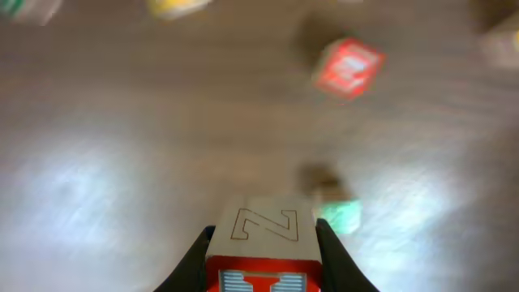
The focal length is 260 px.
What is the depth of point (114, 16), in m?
0.196
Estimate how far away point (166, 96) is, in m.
0.216
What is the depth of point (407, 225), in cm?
25.4
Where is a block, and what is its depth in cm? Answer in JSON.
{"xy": [263, 252], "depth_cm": 7.1}
